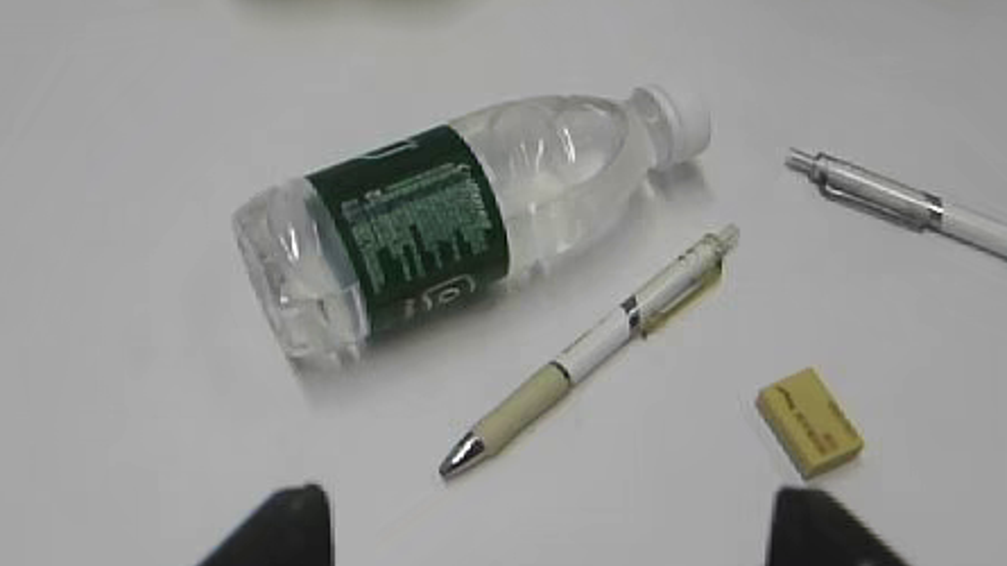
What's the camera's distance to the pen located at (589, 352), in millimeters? 389 mm, roughly.
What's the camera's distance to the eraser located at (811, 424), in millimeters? 372 mm, roughly.
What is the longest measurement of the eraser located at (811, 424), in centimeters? About 3.4 cm.
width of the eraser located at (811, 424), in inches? Best guess: 0.9 in.
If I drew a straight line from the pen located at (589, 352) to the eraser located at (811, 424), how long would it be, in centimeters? approx 7.8 cm
